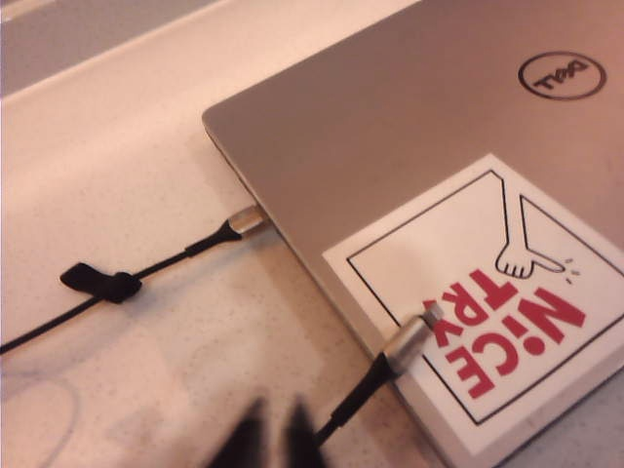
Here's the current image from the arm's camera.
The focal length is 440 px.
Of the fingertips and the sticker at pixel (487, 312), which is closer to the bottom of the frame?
The fingertips
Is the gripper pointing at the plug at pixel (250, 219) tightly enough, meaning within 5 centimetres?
Yes
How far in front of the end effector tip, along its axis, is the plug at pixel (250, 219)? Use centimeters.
~12.6 centimetres
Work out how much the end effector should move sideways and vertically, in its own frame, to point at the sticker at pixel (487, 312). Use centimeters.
Right 6.8 centimetres; down 2.1 centimetres
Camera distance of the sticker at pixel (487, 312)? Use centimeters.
~15.7 centimetres
